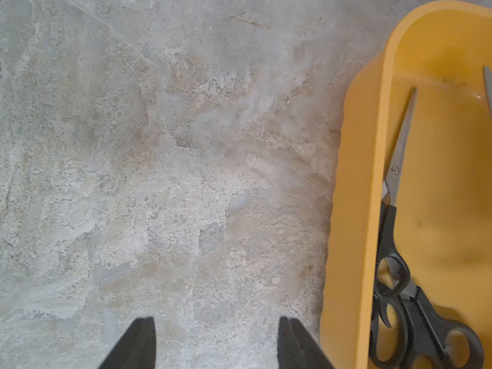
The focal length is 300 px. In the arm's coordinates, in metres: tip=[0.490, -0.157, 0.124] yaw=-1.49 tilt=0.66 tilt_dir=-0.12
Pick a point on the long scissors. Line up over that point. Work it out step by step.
Long scissors: at (425, 330)
Spot straight below the gripper: (195, 264)
Gap right in the picture ≈ 0.157 m
Gap up in the picture ≈ -0.043 m
Picture right, in the arm's axes = (cos(yaw), sin(yaw)) = (cos(-1.49), sin(-1.49)) = (0.081, -0.997)
Picture up, in the arm's axes = (-sin(yaw), cos(yaw)) = (0.997, 0.081)
Move = gap right × picture right + gap up × picture up = 0.157 × (0.081, -0.997) + (-0.043) × (0.997, 0.081) = (-0.030, -0.160) m
Goal = tip + move = (0.490, -0.157) + (-0.030, -0.160) = (0.460, -0.317) m
Distance to move = √((-0.030)² + (-0.160)²) = 0.163 m
Already lined up (within 0.02 m)? 0.163 ≥ 0.02, so no
